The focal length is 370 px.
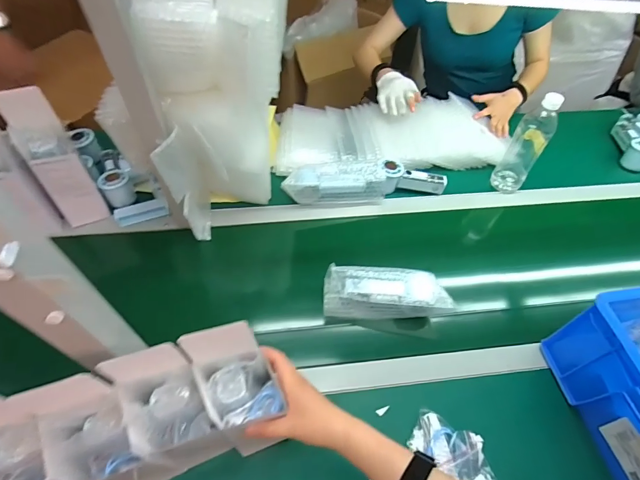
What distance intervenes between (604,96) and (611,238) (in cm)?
57.2

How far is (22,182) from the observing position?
0.610 metres

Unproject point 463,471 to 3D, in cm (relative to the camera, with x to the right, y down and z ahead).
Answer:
(19.6, 31.6, 49.9)

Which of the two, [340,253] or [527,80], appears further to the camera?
[340,253]

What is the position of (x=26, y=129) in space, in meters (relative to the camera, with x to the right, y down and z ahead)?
(-0.470, -0.176, 0.586)

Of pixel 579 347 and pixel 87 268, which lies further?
pixel 87 268

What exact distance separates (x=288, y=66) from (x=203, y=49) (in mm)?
787

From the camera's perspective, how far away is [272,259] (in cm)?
102.4

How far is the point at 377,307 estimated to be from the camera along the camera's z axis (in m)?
0.619

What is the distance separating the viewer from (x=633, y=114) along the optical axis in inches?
38.78

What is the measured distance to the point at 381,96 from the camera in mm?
889

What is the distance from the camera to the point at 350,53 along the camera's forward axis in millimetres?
1143

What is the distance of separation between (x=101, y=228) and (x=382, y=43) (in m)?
0.843

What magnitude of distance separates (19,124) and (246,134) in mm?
356

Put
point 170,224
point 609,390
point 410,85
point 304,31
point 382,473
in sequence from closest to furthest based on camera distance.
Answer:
1. point 382,473
2. point 609,390
3. point 170,224
4. point 410,85
5. point 304,31

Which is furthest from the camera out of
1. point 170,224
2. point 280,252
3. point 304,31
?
point 304,31

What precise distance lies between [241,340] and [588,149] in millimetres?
1308

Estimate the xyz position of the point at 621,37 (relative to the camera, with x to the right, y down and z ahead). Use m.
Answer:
(1.193, -0.800, 1.446)

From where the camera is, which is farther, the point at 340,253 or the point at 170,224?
the point at 340,253

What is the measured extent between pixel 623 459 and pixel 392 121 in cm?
72.4

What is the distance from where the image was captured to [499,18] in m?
0.909

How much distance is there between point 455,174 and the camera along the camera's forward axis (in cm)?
88.2

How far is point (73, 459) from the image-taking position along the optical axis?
350 mm
